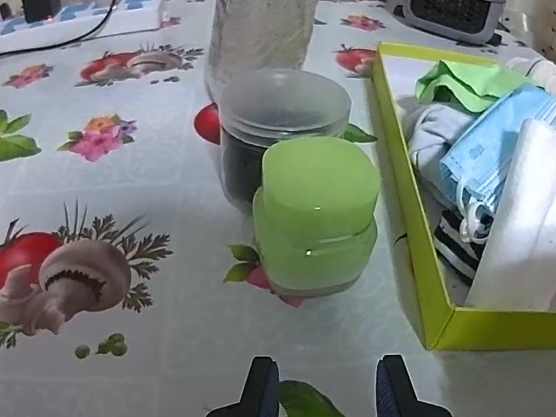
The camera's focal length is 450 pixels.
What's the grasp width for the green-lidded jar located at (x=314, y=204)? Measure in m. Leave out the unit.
0.050

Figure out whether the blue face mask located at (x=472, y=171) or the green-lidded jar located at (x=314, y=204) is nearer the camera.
green-lidded jar

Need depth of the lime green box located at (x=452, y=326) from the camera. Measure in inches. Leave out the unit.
7.4

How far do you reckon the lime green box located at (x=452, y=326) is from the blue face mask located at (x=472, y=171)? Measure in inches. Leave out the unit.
3.0

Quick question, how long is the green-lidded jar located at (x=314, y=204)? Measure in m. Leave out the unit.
0.073

